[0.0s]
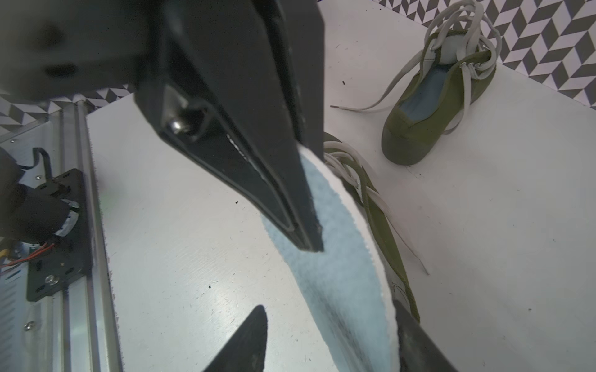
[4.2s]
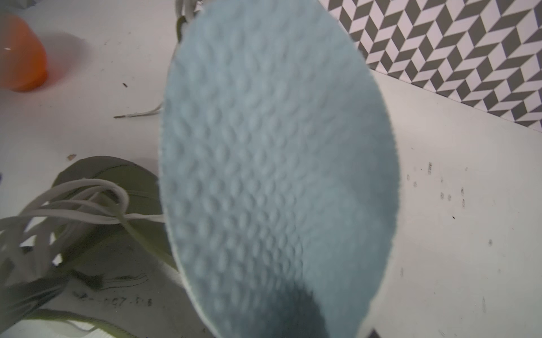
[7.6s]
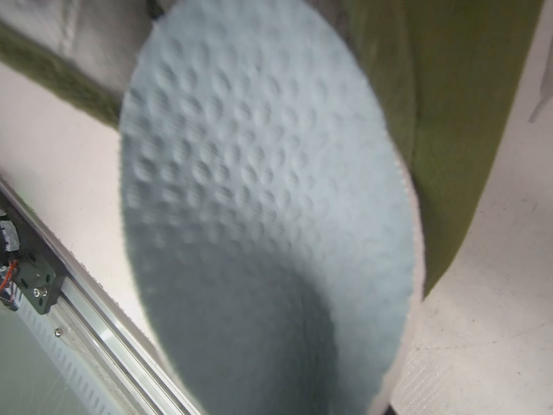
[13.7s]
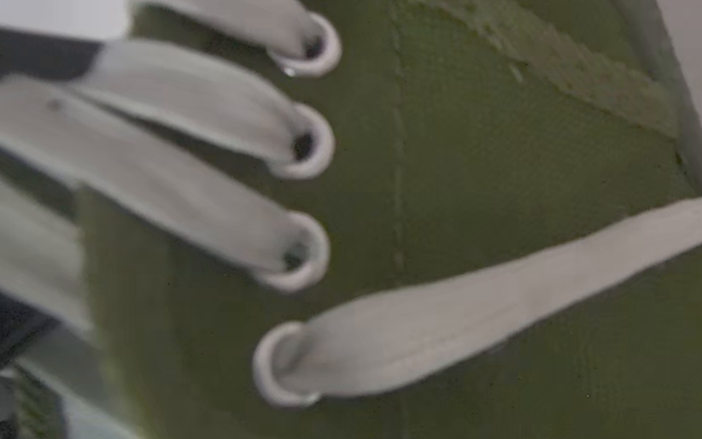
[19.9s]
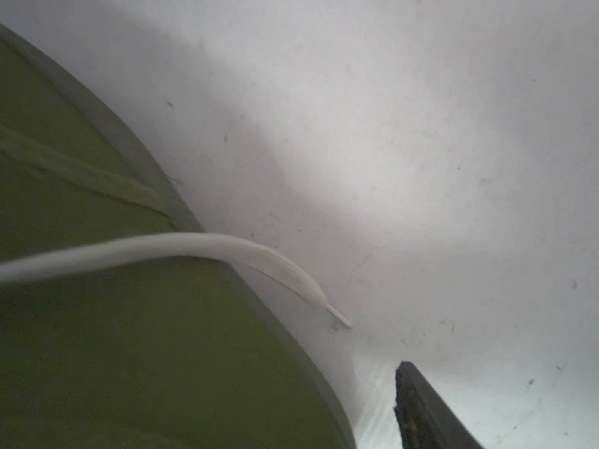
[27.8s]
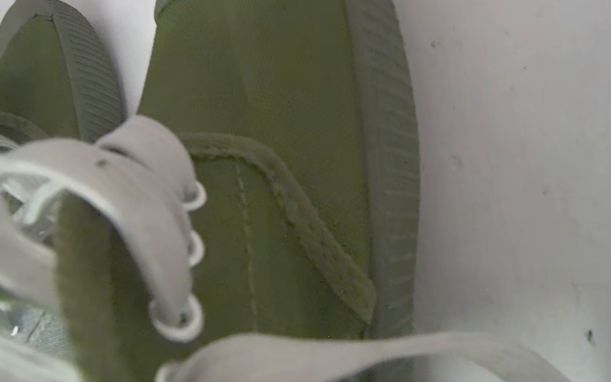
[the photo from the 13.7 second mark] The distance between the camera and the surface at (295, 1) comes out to 74 millimeters.
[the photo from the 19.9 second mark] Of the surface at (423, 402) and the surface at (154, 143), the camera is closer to the surface at (423, 402).
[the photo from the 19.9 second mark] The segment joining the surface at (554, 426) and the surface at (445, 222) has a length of 97 millimeters.
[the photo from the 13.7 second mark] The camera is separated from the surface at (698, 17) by 130 millimeters.
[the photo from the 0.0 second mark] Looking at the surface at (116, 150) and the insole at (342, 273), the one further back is the surface at (116, 150).
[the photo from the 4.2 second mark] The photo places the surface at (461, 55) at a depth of 318 millimeters.
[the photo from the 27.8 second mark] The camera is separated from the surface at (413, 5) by 139 millimeters.
